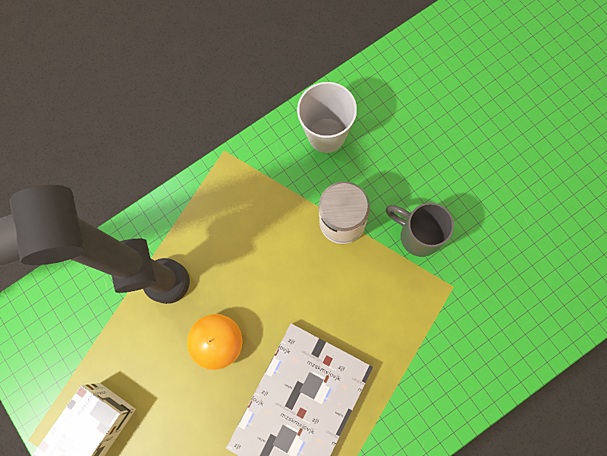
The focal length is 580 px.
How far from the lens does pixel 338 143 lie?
912mm

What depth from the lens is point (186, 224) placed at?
3.098 feet

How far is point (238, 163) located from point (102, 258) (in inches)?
15.54

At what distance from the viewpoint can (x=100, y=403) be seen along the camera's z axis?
82.0 cm

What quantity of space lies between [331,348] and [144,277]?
0.31 metres

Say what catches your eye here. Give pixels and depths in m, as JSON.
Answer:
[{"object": "cup", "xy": [326, 115], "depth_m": 0.959}, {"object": "mug", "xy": [424, 227], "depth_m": 0.924}, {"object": "book", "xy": [300, 400], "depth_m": 0.855}, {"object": "can", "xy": [344, 212], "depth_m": 0.825}]

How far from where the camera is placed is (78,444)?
809 millimetres

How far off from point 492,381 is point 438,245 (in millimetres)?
231

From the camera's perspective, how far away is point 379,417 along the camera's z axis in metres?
0.87

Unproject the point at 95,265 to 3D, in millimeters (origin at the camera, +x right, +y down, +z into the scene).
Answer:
(-222, 40, 614)

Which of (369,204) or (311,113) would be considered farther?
(311,113)

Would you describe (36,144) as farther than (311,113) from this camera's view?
Yes

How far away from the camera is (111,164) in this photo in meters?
1.71

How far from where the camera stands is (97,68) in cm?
177.9

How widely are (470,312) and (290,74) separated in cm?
108.4

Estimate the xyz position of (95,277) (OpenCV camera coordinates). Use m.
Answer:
(-0.337, 0.079, 0.932)

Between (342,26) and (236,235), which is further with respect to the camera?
(342,26)

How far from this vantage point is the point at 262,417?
33.54 inches
